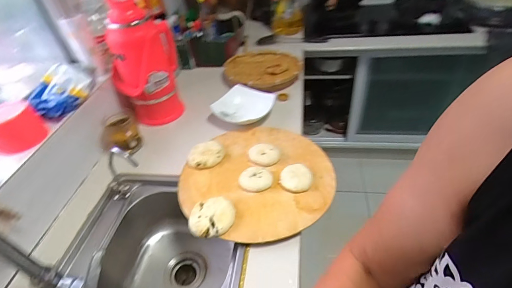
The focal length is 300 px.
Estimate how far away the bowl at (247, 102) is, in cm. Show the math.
Endpoints: (210, 108), (276, 94)
Physical span ≈ 22.0 cm
Apparent span = √((276 − 210)² + (108 − 94)²) = 67 px
Depth = focal length × physical span ÷ apparent span = 300 × 22.0 ÷ 67 = 98.5 cm
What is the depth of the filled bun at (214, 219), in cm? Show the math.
Endpoints: (188, 217), (235, 217)
Physical span ≈ 10.5 cm
Apparent span = 235 − 188 = 47 px
Depth = focal length × physical span ÷ apparent span = 300 × 10.5 ÷ 47 = 67.0 cm
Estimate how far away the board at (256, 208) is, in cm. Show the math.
Endpoints: (178, 185), (336, 185)
Physical span ≈ 40.6 cm
Apparent span = 336 − 178 = 158 px
Depth = focal length × physical span ÷ apparent span = 300 × 40.6 ÷ 158 = 77.1 cm
